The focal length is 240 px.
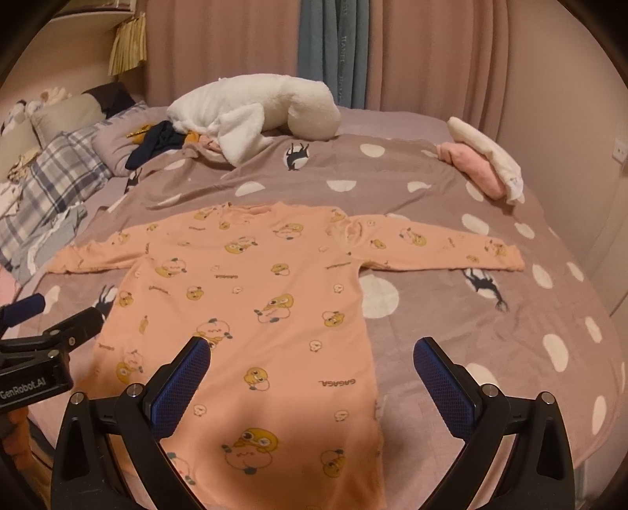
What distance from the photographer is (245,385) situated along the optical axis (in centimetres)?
20.6

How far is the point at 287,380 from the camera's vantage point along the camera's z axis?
21.4 cm

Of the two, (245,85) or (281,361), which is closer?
(281,361)

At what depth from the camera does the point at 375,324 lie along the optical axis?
0.266 m

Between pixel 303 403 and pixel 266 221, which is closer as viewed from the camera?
pixel 303 403

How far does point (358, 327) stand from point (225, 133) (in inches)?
23.47

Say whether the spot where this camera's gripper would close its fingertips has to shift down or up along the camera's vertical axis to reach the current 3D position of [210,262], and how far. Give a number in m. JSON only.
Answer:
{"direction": "up", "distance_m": 0.049}

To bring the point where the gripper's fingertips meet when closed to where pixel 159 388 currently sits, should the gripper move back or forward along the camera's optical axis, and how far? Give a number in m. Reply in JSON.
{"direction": "back", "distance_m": 0.065}

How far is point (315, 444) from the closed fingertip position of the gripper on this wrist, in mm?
115

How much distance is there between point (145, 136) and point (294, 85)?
52.4 centimetres

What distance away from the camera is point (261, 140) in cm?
55.0

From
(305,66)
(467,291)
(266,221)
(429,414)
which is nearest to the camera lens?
(429,414)

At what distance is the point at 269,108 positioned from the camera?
0.527 m

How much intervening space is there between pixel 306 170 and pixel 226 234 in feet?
0.916

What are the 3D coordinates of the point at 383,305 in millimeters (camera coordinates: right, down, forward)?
(87, 43, 285)

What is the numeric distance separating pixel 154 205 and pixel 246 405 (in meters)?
0.476

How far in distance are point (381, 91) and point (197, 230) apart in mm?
1245

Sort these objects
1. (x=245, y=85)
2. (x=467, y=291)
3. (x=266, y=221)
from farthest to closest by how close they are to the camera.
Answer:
(x=245, y=85)
(x=266, y=221)
(x=467, y=291)

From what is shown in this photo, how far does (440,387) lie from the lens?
78mm

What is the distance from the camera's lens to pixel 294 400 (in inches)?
7.84

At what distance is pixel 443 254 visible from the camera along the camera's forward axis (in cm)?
35.4

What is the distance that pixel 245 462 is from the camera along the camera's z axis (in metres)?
0.149

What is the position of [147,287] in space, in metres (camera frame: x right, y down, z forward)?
(-0.230, 0.024, 0.281)

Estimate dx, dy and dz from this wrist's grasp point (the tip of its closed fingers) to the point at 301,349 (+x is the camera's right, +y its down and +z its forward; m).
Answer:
(-0.012, 0.044, 0.109)

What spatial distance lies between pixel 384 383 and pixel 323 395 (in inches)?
2.46

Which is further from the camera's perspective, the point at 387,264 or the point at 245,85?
the point at 245,85

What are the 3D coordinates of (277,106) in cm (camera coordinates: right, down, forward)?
(-9.2, -43.4, 52.8)
